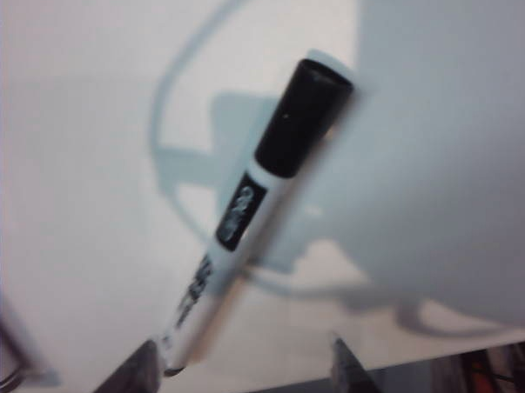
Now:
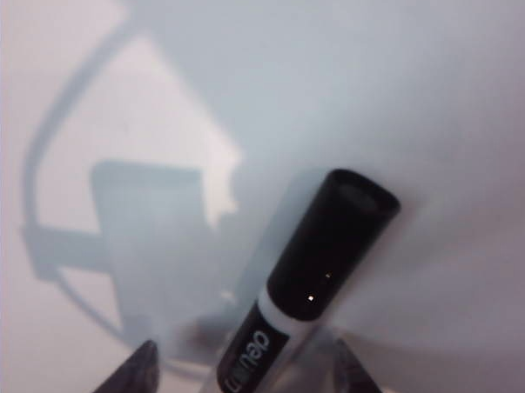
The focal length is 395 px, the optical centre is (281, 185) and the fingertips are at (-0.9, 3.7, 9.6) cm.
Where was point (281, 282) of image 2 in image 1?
[264, 147]
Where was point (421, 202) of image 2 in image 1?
[371, 90]
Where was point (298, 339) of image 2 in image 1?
[275, 192]
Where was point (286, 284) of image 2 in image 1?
[267, 147]
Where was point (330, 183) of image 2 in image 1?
[301, 67]
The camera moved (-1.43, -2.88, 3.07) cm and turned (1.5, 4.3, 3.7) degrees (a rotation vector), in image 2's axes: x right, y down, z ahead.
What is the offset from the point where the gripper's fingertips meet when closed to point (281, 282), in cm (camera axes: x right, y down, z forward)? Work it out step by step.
Same point in image 1: (264, 147)
Lens distortion: small
Without the rotation = (264, 147) rotated by (-1.5, -4.3, -3.7) degrees = (232, 159)
Parallax in y = 159 - 282 = -123 px
Pixels from centre = 159 - 185 = -26 px
Depth = (focal length * move down - pixels from centre * move ahead) / parallax = (395 * (-2.88) - (-26) * 3.07) / (-123) = (-1137.6 - (-79.82)) / (-123) = -1057.78 / (-123) = 8.6 cm
Right of the camera = (x - centre x) * depth / focal length = (281 - 281) * 8.6 / 395 = 0.0 cm
Down from the camera = (y - centre y) * depth / focal length = (282 - 185) * 8.6 / 395 = 2.1 cm
From the fingertips = (right, down, depth) - fingertips = (0.0, 2.1, 8.6) - (-0.9, 3.7, 9.6) = (0.9, -1.6, -1.0) cm
If I closed now, would that point be between the fingertips? no
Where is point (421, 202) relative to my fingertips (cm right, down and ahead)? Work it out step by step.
Same point in image 1: (371, 90)
Lens distortion: small
Without the rotation = (371, 90) rotated by (-1.5, -4.3, -3.7) degrees = (334, 98)
Parallax in y = 98 - 202 = -104 px
Pixels from centre = 98 - 185 = -87 px
Depth = (focal length * move down - pixels from centre * move ahead) / parallax = (395 * (-2.88) - (-87) * 3.07) / (-104) = (-1137.6 - (-267.09)) / (-104) = -870.51 / (-104) = 8.4 cm
Right of the camera = (x - centre x) * depth / focal length = (421 - 281) * 8.4 / 395 = 3.0 cm
Down from the camera = (y - centre y) * depth / focal length = (202 - 185) * 8.4 / 395 = 0.4 cm
From the fingertips = (right, down, depth) - fingertips = (3.0, 0.4, 8.4) - (-0.9, 3.7, 9.6) = (3.9, -3.3, -1.2) cm
If I closed now, would that point be between the fingertips? no
